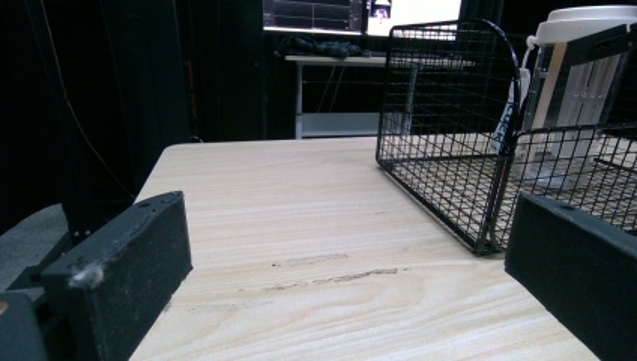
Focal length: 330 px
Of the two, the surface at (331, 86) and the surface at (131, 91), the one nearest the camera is the surface at (131, 91).
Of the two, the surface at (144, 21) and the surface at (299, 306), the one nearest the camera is the surface at (299, 306).
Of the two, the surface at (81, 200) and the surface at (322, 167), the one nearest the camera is the surface at (322, 167).
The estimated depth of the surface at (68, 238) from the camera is 4.4 feet.
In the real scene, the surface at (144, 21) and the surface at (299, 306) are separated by 4.7 feet, point to point.
